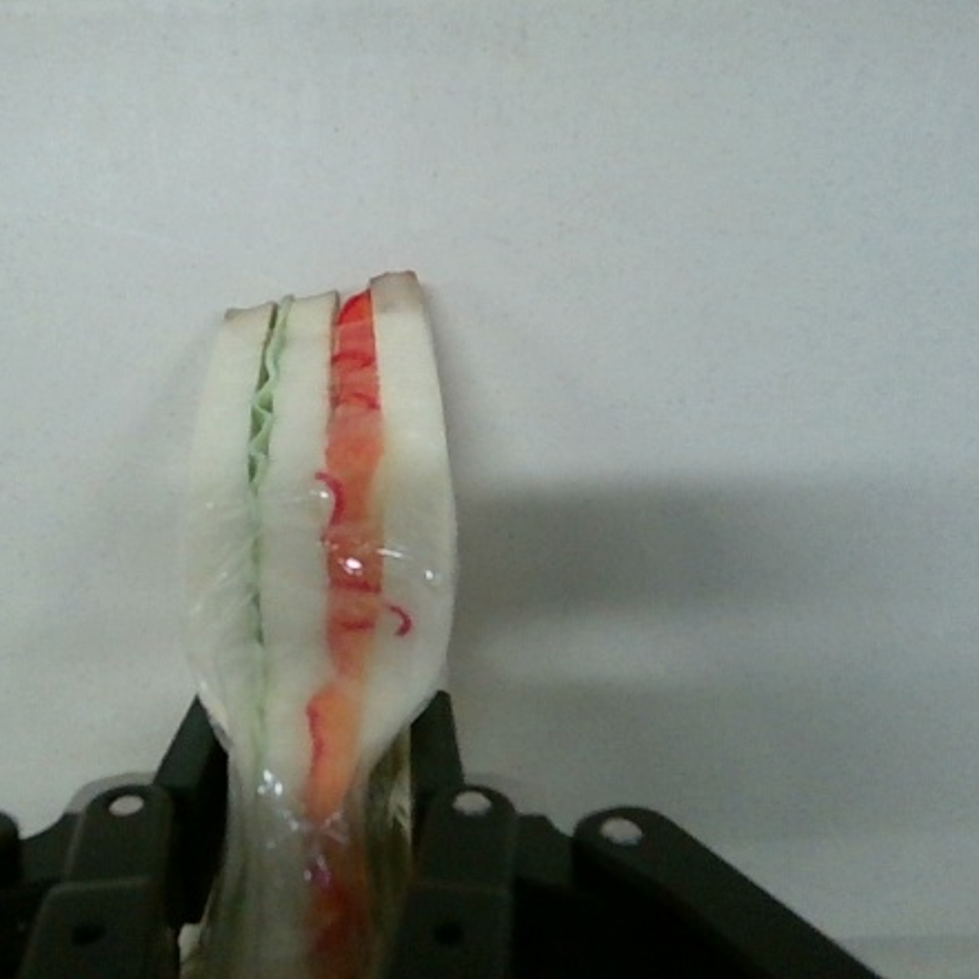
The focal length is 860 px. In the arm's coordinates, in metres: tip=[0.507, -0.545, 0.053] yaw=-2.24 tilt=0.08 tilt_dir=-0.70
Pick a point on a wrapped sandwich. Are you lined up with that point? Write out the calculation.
Wrapped sandwich: at (325, 513)
Where the gripper would land: (326, 733)
Error right in the image ≈ 0.002 m
Error up in the image ≈ 0.045 m
Image right, in the arm's axes = (cos(yaw), sin(yaw)) = (cos(-2.24), sin(-2.24)) = (-0.620, -0.784)
Image up, in the arm's axes = (-sin(yaw), cos(yaw)) = (0.784, -0.620)
Move = error right · image right + error up · image up = 0.002 · (-0.620, -0.784) + 0.045 · (0.784, -0.620) = (0.034, -0.029) m
Target = tip + move = (0.507, -0.545) + (0.034, -0.029) = (0.541, -0.574) m
Distance to move = √(0.034² + (-0.029)²) = 0.045 m
Lined up (within 0.02 m)? 0.045 ≥ 0.02, so no
